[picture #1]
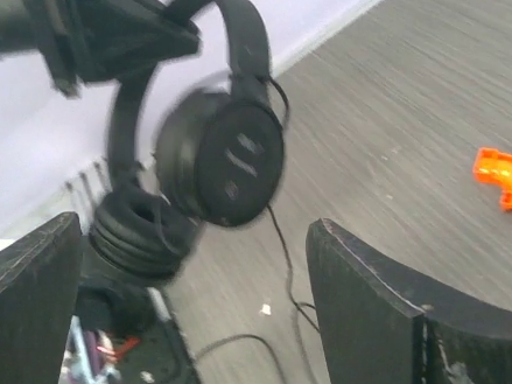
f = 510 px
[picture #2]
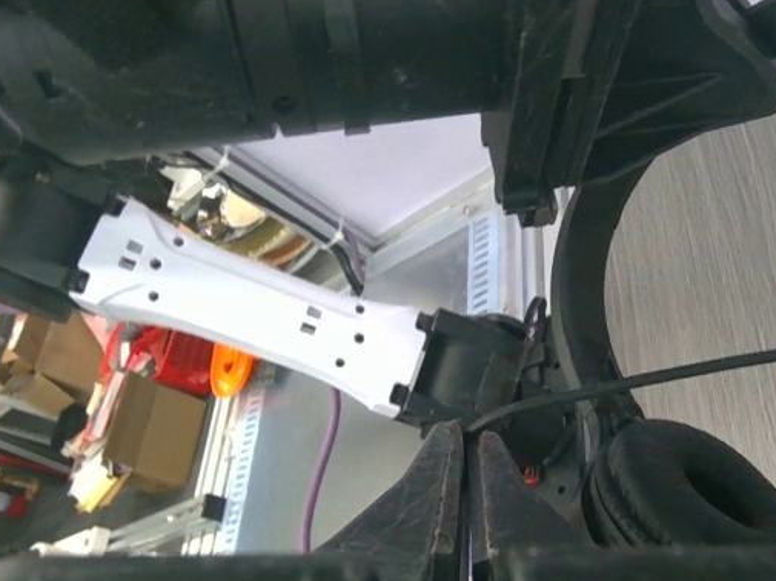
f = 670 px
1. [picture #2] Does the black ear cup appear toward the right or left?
Right
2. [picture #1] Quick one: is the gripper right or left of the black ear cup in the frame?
Right
